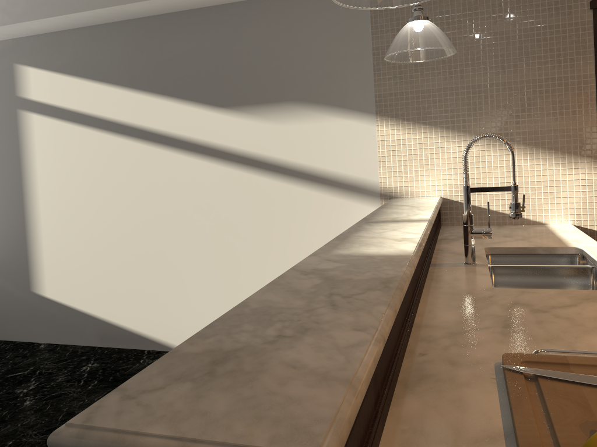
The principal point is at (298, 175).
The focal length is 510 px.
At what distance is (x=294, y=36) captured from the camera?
3.44 metres

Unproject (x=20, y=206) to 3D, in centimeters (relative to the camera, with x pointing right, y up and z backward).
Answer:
(-227, -26, -422)

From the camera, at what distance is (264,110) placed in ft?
11.6

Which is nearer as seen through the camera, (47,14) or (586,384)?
(586,384)

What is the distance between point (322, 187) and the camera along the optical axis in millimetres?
3425

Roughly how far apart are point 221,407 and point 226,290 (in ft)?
10.3

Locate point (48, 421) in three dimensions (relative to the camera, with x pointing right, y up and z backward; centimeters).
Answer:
(-140, -138, -287)

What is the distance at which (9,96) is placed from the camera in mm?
4195

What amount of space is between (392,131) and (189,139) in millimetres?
1457

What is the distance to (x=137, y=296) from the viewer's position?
391 centimetres

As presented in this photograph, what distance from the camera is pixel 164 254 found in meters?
3.82

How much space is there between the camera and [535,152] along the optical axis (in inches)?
119

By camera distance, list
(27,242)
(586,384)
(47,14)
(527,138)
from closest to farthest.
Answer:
1. (586,384)
2. (527,138)
3. (47,14)
4. (27,242)

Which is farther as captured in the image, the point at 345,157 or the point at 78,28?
the point at 78,28

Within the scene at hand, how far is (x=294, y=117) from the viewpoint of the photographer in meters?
3.46

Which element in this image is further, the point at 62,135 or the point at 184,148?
the point at 62,135

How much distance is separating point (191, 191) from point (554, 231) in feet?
7.75

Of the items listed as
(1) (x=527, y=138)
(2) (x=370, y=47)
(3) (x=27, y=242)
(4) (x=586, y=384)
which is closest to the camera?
(4) (x=586, y=384)

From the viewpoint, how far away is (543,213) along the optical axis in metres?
3.02

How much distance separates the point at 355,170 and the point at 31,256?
9.14 ft

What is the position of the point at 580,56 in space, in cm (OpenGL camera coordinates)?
(160, 68, -292)

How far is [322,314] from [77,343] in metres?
3.81

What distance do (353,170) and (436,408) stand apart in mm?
2465
